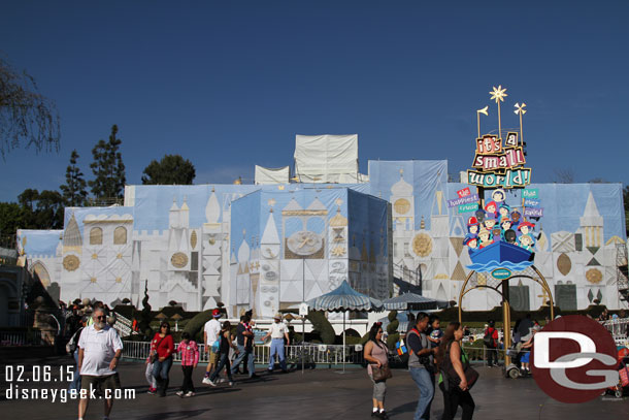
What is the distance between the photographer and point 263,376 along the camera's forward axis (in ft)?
62.1

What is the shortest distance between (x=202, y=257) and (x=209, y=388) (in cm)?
3379

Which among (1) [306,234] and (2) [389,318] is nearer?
(2) [389,318]

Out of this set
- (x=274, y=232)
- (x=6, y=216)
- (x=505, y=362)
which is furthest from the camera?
(x=6, y=216)

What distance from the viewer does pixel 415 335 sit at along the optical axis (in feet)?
33.5

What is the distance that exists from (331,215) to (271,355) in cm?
2219

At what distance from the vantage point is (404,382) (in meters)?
17.3

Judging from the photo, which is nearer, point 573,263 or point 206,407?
point 206,407

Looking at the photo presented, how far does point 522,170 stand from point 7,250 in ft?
143

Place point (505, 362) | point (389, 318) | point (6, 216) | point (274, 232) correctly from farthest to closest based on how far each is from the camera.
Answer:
point (6, 216) → point (274, 232) → point (389, 318) → point (505, 362)

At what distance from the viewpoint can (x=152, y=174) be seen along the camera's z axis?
256ft

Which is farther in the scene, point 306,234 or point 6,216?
point 6,216

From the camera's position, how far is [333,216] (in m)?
41.4

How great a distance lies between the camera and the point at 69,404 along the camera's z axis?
12.6 metres

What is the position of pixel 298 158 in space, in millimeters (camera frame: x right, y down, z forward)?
(-1413, -4559, 54031)

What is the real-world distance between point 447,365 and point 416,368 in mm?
1548

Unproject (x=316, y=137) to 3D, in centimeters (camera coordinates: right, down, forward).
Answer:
(14, -640, 5416)

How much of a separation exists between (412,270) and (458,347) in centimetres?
4030

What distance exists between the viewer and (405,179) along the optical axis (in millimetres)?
49344

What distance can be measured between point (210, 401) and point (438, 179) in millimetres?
38704

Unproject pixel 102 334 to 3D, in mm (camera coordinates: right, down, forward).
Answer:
(-3311, 1950, 9547)

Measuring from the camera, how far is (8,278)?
38.1 metres

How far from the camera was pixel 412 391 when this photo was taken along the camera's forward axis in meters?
15.0
